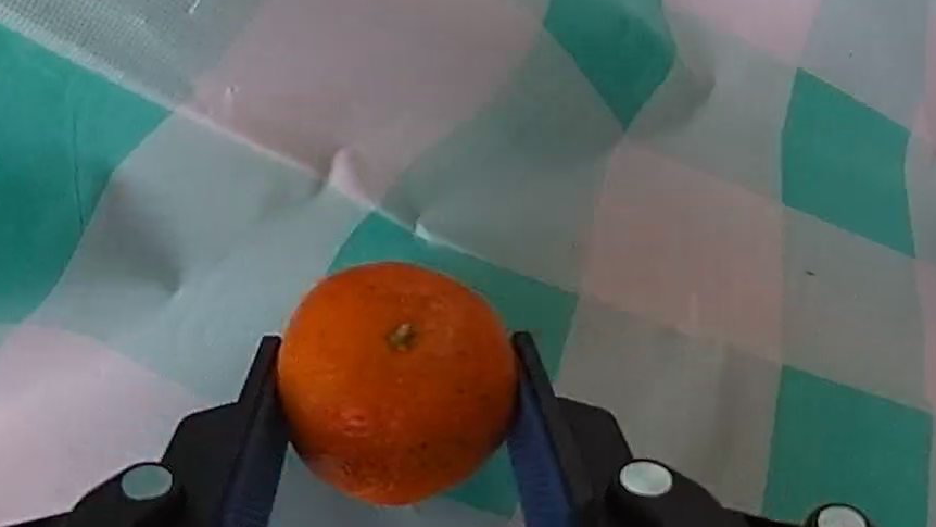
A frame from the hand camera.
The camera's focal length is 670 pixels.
Estimate the distance between the camera and the small orange fruit at x=393, y=366.
around 0.10 m
Would you mind estimating how wide the small orange fruit at x=393, y=366 is?
around 0.04 m
